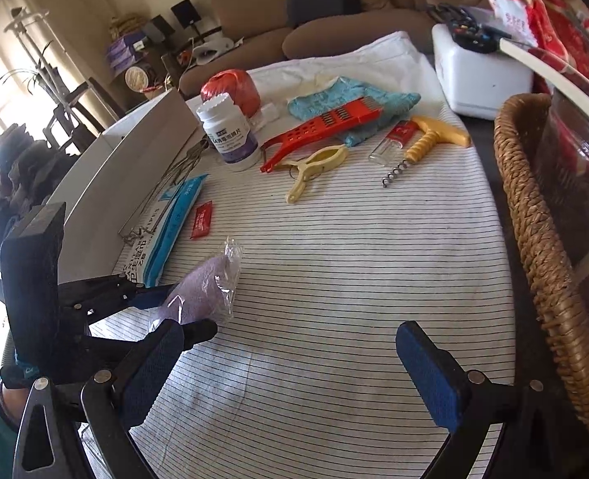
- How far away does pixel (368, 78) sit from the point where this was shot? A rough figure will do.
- Approx. 0.37 meters
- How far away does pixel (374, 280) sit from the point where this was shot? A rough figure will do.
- Approx. 0.18 meters
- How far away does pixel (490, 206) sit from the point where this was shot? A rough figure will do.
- Approx. 0.17 meters
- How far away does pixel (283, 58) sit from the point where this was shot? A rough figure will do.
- Approx. 0.89 meters
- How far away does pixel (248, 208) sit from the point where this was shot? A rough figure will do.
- Approx. 0.27 meters
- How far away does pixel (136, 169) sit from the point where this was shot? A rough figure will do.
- Approx. 0.33 meters
